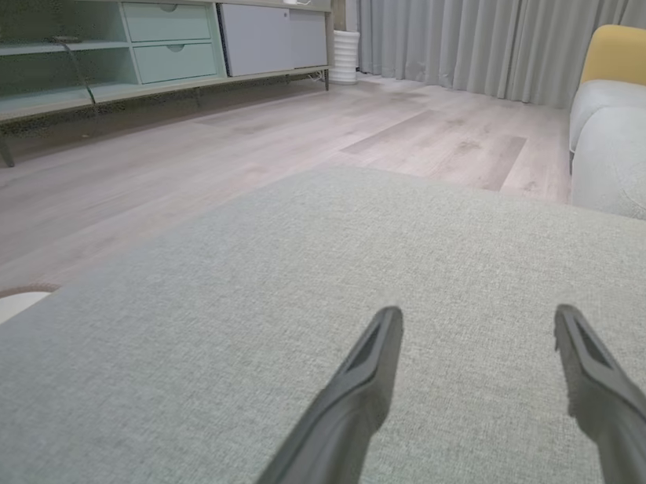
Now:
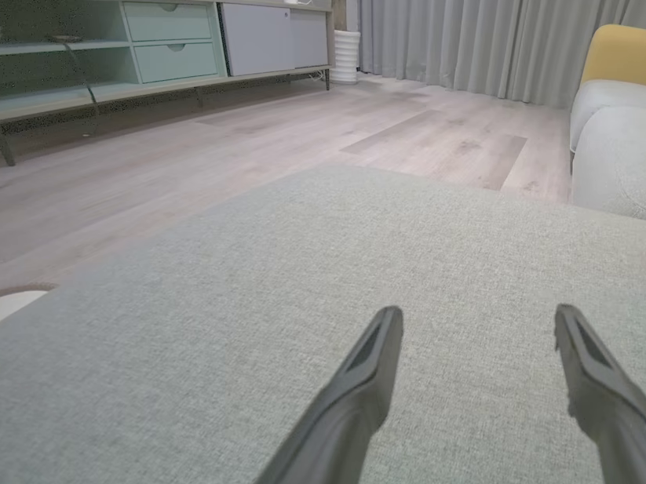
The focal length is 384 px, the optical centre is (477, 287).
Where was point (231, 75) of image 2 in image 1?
[231, 76]
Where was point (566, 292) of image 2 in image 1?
[567, 292]
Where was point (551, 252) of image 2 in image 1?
[552, 253]
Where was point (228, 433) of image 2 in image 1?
[233, 434]
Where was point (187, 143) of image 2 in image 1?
[187, 143]
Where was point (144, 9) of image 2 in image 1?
[144, 9]
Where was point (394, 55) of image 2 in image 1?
[393, 55]
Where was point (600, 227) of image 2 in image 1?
[601, 227]
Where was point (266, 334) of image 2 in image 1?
[269, 335]
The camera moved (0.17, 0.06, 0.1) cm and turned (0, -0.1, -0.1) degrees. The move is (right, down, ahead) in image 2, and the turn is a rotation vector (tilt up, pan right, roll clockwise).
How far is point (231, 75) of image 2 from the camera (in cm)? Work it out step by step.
Same point in image 1: (231, 76)
Lens distortion: too large to triangulate
Depth by eye ≈ 184.2 cm
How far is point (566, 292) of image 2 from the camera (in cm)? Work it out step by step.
Same point in image 1: (567, 292)
Lens distortion: small
Corrected for the turn = (567, 292) rotated by (0, 0.1, 0.1) degrees = (568, 292)
Shift in x = 568 - 566 = 2 px, too small to triangulate
Depth by eye ≈ 27.4 cm
